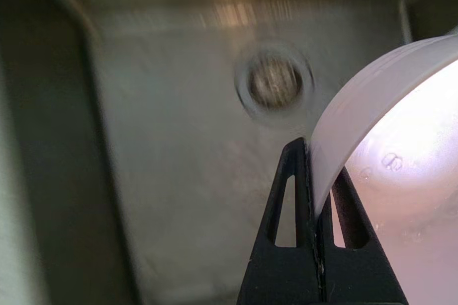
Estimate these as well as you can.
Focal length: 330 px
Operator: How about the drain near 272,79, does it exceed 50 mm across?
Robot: Yes.
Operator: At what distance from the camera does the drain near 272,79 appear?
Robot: 47.7 cm.
